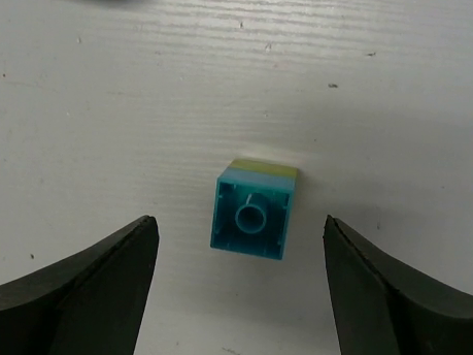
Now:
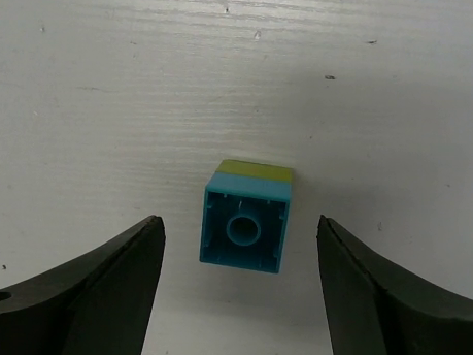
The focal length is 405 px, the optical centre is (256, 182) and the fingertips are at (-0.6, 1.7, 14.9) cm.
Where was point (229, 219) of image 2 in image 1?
[238, 208]
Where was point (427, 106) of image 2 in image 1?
[422, 114]
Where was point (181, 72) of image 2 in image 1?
[199, 80]
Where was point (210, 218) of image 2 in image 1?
[221, 207]
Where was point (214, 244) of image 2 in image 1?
[224, 231]
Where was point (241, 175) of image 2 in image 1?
[250, 171]
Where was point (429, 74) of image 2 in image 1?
[423, 84]
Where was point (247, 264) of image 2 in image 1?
[254, 251]
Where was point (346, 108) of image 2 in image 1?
[348, 114]
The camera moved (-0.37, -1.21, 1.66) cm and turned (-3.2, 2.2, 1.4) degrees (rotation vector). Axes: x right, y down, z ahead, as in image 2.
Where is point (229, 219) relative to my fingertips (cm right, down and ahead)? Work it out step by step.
In image 1: (238, 208)
Lens distortion: small
Without the rotation = (238, 208) rotated by (3.2, -2.2, -1.4) degrees = (223, 186)
Disparity in y = 186 - 219 = -33 px
Pixels from centre = 186 - 182 = 4 px
Depth = (focal length * move down - pixels from centre * move ahead) / disparity = (405 * (-1.21) - 4 * 1.66) / (-33) = (-490.05 - 6.64) / (-33) = -496.69 / (-33) = 15.1 cm
Right of the camera = (x - centre x) * depth / focal length = (229 - 256) * 15.1 / 405 = -1.0 cm
Down from the camera = (y - centre y) * depth / focal length = (219 - 182) * 15.1 / 405 = 1.4 cm
From the fingertips = (right, down, depth) - fingertips = (-1.0, 1.4, 15.1) - (-0.6, 1.7, 14.9) = (-0.4, -0.3, 0.2) cm
Would closing now pinch that exact spot? yes
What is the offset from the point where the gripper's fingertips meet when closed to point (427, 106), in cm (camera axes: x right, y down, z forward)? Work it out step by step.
In image 1: (422, 114)
Lens distortion: small
Without the rotation = (422, 114) rotated by (3.2, -2.2, -1.4) degrees = (404, 88)
Disparity in x = 404 - 427 = -23 px
Pixels from centre = 404 - 256 = 148 px
Depth = (focal length * move right - pixels from centre * move ahead) / disparity = (405 * (-0.37) - 148 * 1.66) / (-23) = (-149.85 - 245.68) / (-23) = -395.53 / (-23) = 17.2 cm
Right of the camera = (x - centre x) * depth / focal length = (427 - 256) * 17.2 / 405 = 7.3 cm
Down from the camera = (y - centre y) * depth / focal length = (106 - 182) * 17.2 / 405 = -3.2 cm
From the fingertips = (right, down, depth) - fingertips = (7.3, -3.2, 17.2) - (-0.6, 1.7, 14.9) = (7.9, -4.9, 2.3) cm
Would closing now pinch that exact spot? no
